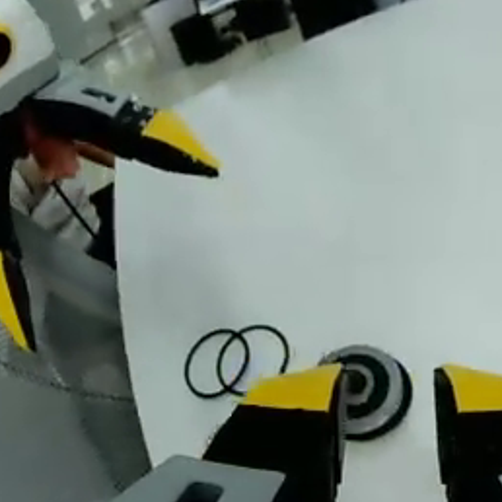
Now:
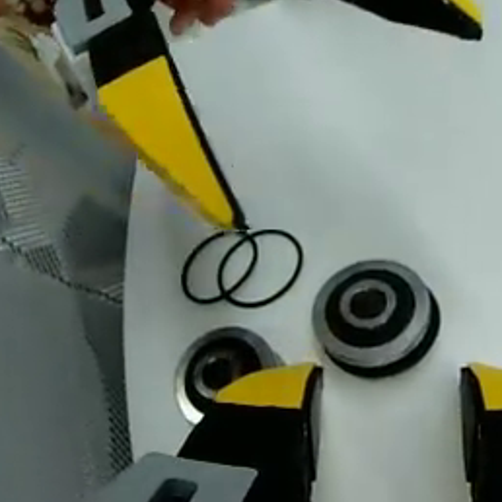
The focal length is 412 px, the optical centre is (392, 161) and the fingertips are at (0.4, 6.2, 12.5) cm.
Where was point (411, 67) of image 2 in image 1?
[355, 130]
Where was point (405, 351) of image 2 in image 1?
[387, 417]
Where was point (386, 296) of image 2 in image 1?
[365, 377]
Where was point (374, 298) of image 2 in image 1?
[356, 378]
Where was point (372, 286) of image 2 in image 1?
[354, 369]
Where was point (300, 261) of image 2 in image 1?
[287, 352]
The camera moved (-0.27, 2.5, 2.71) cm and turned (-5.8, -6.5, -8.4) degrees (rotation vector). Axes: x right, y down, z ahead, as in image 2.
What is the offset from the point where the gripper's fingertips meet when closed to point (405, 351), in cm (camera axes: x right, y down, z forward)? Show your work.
In image 1: (387, 417)
Lens distortion: too large to triangulate
Depth by eye ≈ 12.4 cm
Right of the camera ≈ 0.4 cm
Down from the camera ≈ 6.2 cm
Offset = (right, down, depth) - fingertips = (0.4, 6.2, 12.4) - (0.4, 6.2, 12.5) = (0.0, 0.0, -0.1) cm
Between the fingers? yes
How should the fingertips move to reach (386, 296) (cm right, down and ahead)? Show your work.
In image 1: (365, 377)
Lens distortion: too large to triangulate
Depth by eye ≈ 13.7 cm
Right of the camera ≈ -0.2 cm
Down from the camera ≈ 4.7 cm
Offset = (right, down, depth) - fingertips = (-0.2, 4.7, 13.7) - (0.4, 6.2, 12.5) = (-0.6, -1.5, 1.2) cm
Between the fingers? maybe
